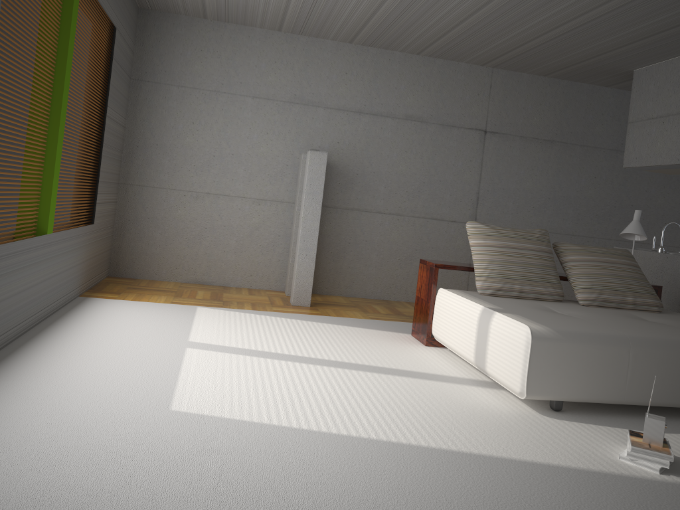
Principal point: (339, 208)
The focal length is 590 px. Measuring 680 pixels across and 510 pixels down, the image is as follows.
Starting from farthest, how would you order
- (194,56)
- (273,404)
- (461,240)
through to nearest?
1. (461,240)
2. (194,56)
3. (273,404)

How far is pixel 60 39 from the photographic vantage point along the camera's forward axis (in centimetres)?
425

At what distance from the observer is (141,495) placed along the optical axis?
2097 mm

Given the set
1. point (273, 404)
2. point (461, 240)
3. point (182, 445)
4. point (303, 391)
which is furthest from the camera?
point (461, 240)

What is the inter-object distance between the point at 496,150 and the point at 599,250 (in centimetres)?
272

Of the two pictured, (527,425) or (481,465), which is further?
(527,425)

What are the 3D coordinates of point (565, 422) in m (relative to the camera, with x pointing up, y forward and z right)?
(-1.26, 3.45, 1.33)

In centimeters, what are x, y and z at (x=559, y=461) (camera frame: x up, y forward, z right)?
(-123, 284, 106)

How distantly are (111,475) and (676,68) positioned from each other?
6638mm

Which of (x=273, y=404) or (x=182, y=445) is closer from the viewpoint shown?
(x=182, y=445)

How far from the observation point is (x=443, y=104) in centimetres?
755

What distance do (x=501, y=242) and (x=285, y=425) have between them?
2.80 m

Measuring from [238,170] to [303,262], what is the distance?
5.07ft

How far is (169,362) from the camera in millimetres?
3720

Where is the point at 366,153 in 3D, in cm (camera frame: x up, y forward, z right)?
(69, 737, 33)

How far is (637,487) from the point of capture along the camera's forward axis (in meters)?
2.65

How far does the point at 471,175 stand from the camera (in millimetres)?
7642

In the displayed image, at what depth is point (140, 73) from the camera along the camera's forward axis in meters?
6.84

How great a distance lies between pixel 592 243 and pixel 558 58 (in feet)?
8.65

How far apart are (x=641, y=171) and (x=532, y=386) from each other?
5.73 metres

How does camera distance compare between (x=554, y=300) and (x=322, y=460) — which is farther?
(x=554, y=300)

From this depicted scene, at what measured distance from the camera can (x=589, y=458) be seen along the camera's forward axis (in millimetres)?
2926

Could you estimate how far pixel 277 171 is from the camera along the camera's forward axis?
716 centimetres
